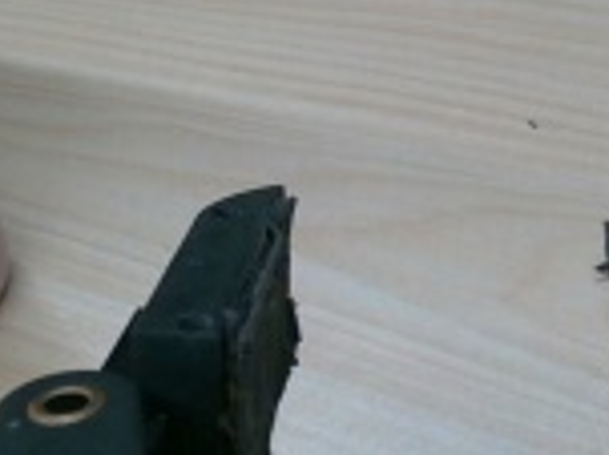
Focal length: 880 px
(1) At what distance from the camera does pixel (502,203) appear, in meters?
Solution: 0.212
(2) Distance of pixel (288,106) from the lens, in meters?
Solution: 0.253
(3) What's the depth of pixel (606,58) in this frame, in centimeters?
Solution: 24.3
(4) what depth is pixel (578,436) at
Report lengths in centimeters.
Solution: 16.7
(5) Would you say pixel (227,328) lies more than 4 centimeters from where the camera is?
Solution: yes
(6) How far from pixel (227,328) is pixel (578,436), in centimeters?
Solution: 11.4
